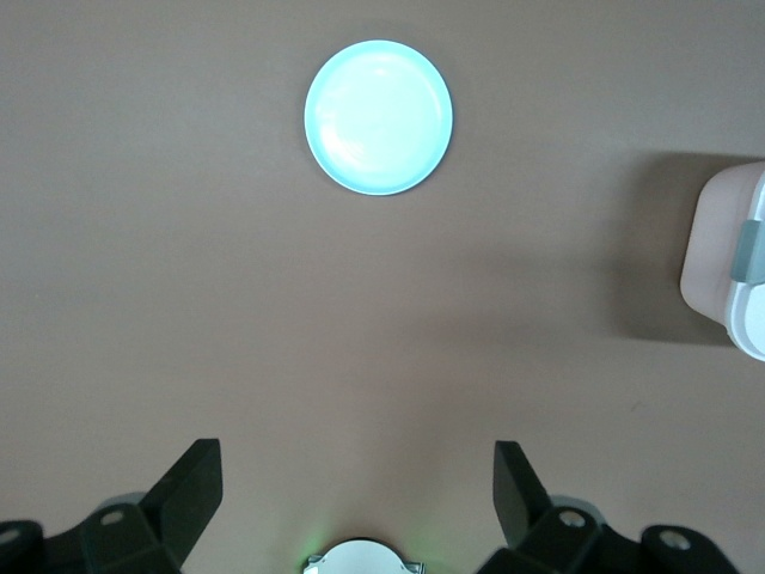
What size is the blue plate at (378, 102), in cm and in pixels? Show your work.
Real size ≈ 18.3 cm
Edges: (378, 41), (378, 194)
Size in pixels = 194 - 41 = 153 px
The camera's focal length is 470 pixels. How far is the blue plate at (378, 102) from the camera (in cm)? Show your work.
Distance = focal length · real size / size in pixels = 470 · 18.3 / 153 = 56.2 cm
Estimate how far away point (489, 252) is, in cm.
63.1
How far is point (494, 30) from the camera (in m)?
0.571
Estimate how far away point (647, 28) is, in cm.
56.7
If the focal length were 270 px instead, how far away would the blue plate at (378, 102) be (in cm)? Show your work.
Distance = focal length · real size / size in pixels = 270 · 18.3 / 153 = 32.3 cm
